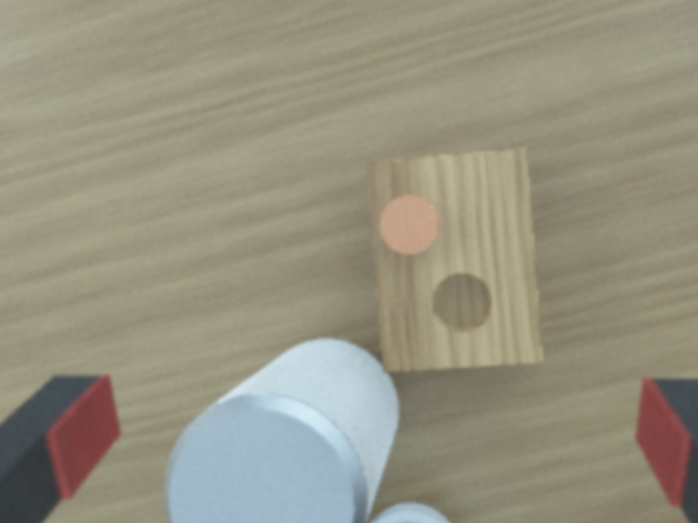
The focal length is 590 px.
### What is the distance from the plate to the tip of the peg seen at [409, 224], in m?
0.007 m

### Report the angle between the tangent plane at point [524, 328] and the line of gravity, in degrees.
90°

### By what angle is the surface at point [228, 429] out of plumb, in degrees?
90°

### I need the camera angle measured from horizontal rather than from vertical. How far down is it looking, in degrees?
79°

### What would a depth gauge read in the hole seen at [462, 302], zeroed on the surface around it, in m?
0.012 m

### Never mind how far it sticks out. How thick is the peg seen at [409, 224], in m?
0.027 m

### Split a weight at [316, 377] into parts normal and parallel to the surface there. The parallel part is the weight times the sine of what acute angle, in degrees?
90°

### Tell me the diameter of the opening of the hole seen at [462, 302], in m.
0.028 m

